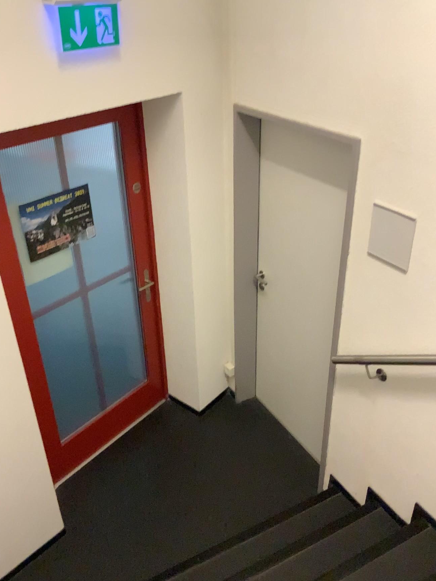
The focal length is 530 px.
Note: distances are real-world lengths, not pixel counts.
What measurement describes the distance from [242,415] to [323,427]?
941mm

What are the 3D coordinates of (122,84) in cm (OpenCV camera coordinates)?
(-42, -90, 233)

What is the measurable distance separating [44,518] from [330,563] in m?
1.45

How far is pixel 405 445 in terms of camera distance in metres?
2.30

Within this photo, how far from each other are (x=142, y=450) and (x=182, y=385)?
19.9 inches

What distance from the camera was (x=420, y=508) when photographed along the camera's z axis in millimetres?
2302

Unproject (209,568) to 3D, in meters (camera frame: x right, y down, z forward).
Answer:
(-0.04, 1.31, 2.51)

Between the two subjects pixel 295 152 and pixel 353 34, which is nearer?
pixel 353 34

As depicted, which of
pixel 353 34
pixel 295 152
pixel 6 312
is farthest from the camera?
pixel 295 152

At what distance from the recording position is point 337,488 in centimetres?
288

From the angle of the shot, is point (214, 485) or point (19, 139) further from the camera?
point (214, 485)

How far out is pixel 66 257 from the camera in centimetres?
288

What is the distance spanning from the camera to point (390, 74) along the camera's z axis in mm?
1877

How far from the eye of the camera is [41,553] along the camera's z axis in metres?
2.77

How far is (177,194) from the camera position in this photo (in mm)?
2941

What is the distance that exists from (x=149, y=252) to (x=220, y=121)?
871 mm

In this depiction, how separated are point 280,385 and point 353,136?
1819 millimetres

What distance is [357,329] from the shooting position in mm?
2405

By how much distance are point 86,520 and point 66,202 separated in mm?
1752

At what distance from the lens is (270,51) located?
2.45 meters

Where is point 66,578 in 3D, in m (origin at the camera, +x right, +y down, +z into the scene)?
(-0.76, 1.44, 2.64)

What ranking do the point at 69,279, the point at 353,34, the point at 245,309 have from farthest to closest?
the point at 245,309 > the point at 69,279 > the point at 353,34

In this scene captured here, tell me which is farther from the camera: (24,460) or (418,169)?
(24,460)
